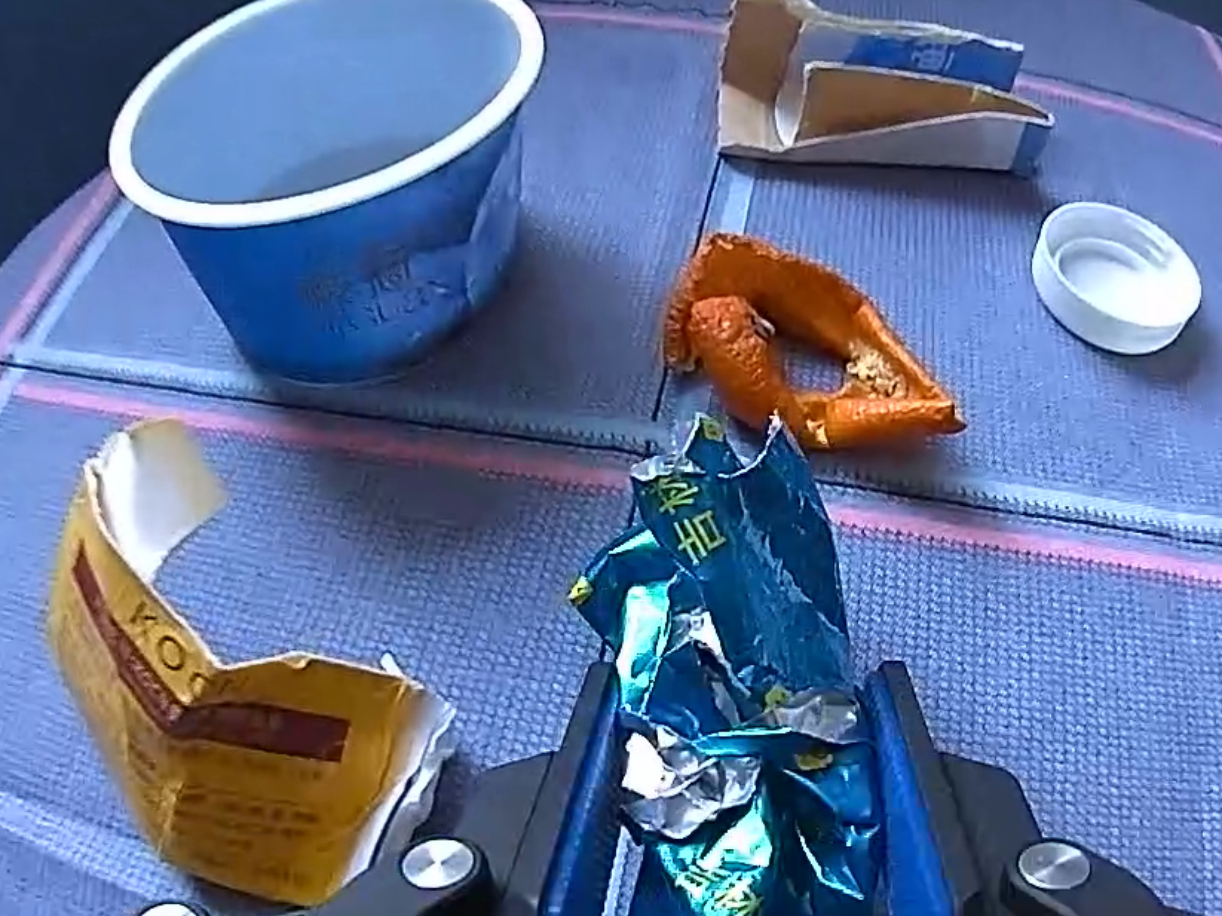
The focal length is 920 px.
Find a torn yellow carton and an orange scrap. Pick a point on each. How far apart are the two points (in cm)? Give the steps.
Torn yellow carton: at (268, 774), depth ~ 10.9 cm
Orange scrap: at (746, 291), depth ~ 17.3 cm
Difference in the image plane ~ 10.1 cm
Depth difference = 17.3 - 10.9 = 6.4 cm
Distance = sqrt(difference in the image plane**2 + depth difference**2) = sqrt(10.1**2 + 6.4**2) = 12.0 cm
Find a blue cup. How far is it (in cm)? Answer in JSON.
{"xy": [324, 152], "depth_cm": 18.3}
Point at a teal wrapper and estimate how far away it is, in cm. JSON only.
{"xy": [720, 613], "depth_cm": 10.0}
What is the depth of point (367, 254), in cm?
14.2
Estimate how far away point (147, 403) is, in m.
0.163
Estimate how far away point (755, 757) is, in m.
0.097
